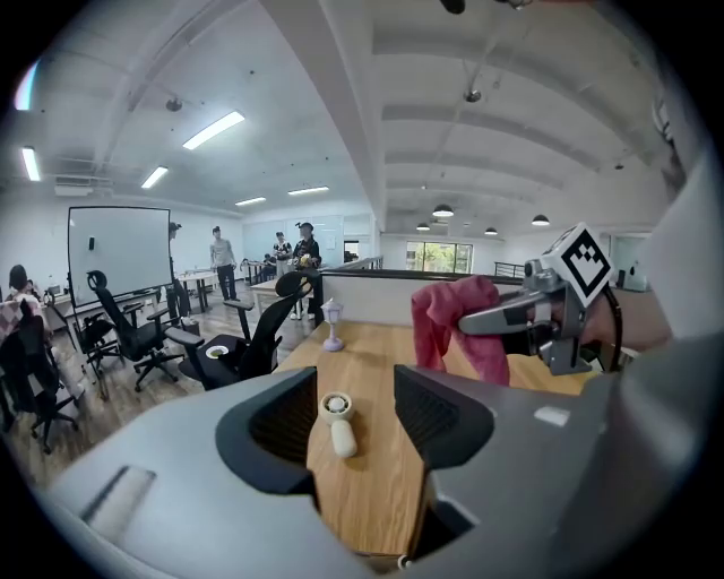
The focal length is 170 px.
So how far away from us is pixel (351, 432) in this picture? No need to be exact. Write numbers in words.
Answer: Eleven inches.
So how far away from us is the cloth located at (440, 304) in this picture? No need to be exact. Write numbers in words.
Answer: Seven inches.
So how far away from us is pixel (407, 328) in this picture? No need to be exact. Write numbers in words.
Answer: Thirty-two inches.
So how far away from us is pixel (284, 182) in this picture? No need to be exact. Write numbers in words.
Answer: One hundred ninety-eight inches.
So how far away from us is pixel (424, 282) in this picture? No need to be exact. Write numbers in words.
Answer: Thirty-two inches.
